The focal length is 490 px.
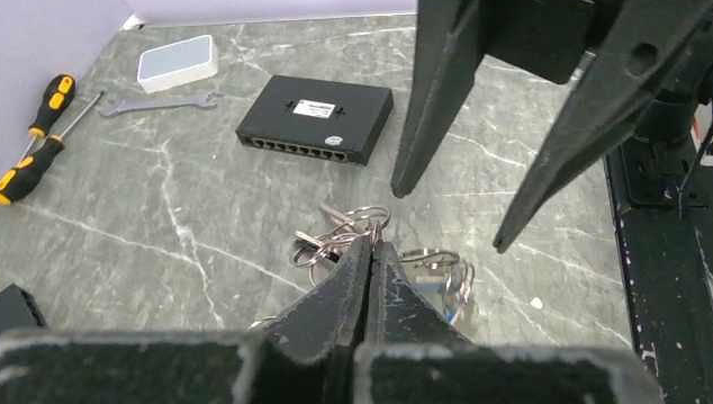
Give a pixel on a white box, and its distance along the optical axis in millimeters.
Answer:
(177,62), 683 millimeters

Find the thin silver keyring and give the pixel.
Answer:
(361, 217)

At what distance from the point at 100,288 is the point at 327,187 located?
0.248 meters

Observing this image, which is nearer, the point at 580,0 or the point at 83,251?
the point at 580,0

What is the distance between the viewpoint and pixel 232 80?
0.668 meters

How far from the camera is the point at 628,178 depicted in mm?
444

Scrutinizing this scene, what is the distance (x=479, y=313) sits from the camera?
41.2 cm

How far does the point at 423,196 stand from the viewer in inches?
19.41

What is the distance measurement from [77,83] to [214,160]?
0.306 meters

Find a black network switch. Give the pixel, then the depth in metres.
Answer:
(314,120), 0.554 metres

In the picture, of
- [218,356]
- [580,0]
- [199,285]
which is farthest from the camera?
[199,285]

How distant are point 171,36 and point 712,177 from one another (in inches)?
29.09

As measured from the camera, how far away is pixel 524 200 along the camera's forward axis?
0.534ft

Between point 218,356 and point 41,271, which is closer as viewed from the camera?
point 218,356

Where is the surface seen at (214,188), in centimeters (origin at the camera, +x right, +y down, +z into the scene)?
(-15.8, -1.5, 55.8)

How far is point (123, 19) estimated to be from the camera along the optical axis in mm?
820

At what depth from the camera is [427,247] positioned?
459 millimetres

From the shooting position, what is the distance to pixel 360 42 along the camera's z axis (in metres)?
0.664

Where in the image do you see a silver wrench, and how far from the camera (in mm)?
(156, 101), 666 mm

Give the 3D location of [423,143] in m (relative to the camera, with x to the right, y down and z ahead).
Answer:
(0.025, -0.022, 0.178)

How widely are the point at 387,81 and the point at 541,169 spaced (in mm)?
472
